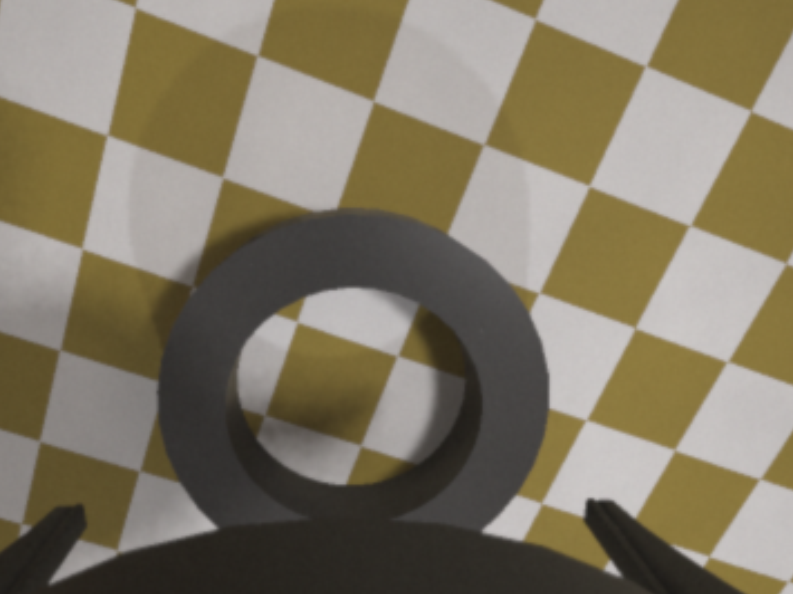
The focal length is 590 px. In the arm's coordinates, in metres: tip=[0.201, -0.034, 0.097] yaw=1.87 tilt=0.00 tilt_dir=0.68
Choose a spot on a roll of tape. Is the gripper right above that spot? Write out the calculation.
Roll of tape: pixel (336, 260)
Where the gripper would land: (335, 366)
Error right in the picture ~ 0.000 m
Error up in the picture ~ 0.039 m
Picture right, in the arm's axes = (cos(yaw), sin(yaw)) = (cos(1.87), sin(1.87)) = (-0.295, 0.956)
Picture up, in the arm's axes = (-sin(yaw), cos(yaw)) = (-0.956, -0.295)
Move = error right * picture right + error up * picture up = 0.000 * (-0.295, 0.956) + 0.039 * (-0.956, -0.295) = (-0.037, -0.012) m
Goal = tip + move = (0.201, -0.034) + (-0.037, -0.012) = (0.164, -0.046) m
Distance to move = sqrt((-0.037)**2 + (-0.012)**2) = 0.039 m
Lined up (within 0.02 m)? 0.039 >= 0.02, so no
